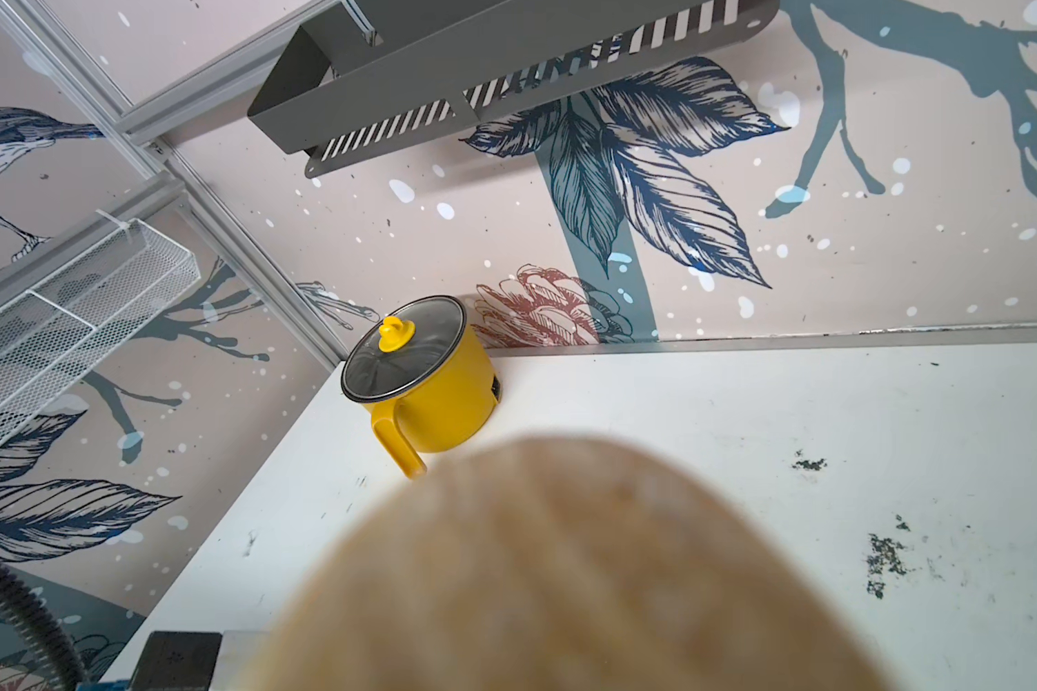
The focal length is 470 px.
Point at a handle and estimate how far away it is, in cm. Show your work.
Position in the image: (390, 438)
Edge pixels: (379, 402), (413, 478)
Size in the image = sqrt((413 - 379)**2 + (478 - 402)**2) = 83 px
Physical size ~ 9.4 cm
Distance = focal length * physical size / size in the image = 470 * 9.4 / 83 = 53.2 cm
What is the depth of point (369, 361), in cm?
57.1
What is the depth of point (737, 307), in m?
0.558
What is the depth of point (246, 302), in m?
0.784
